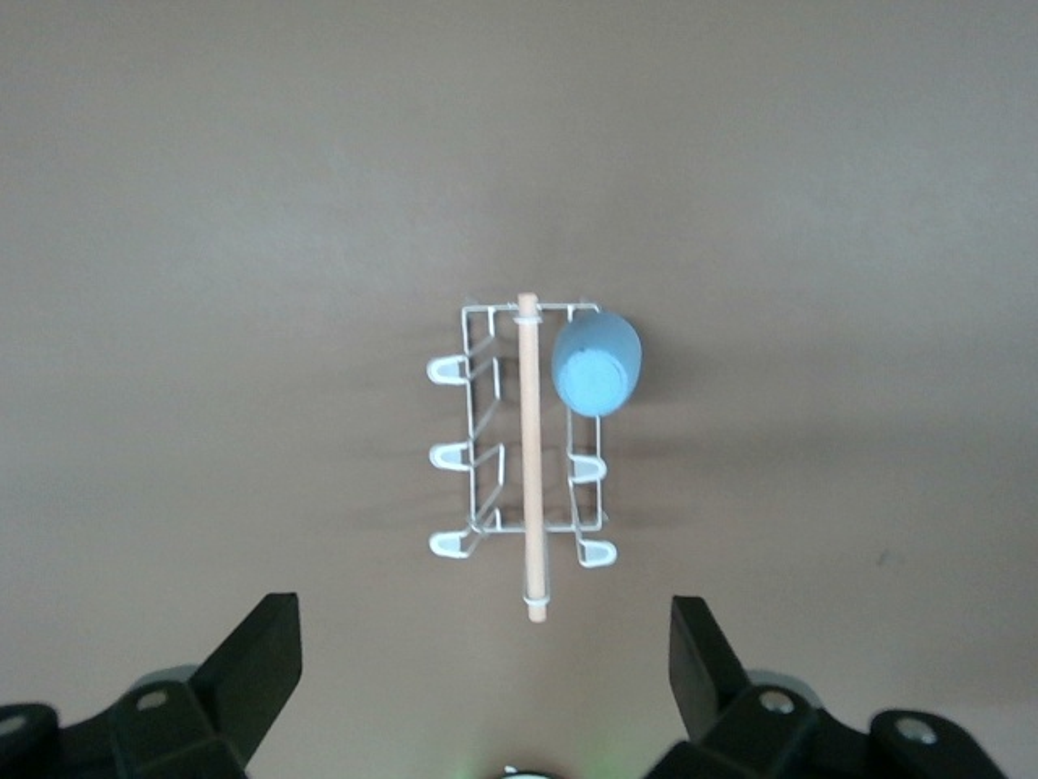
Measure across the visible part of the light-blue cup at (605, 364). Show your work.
True span ≈ 6.8 cm
Edge pixels: (552, 364), (639, 364)
Span in the image = 639 - 552 = 87 px
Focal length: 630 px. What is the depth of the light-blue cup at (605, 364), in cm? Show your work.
Distance from the camera = focal length · true span / span in the image = 630 · 6.8 / 87 = 49.2 cm
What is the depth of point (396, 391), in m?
0.64
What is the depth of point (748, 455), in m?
0.64
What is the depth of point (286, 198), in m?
0.61
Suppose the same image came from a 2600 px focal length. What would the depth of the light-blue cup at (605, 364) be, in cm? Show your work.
Distance from the camera = focal length · true span / span in the image = 2600 · 6.8 / 87 = 203.2 cm
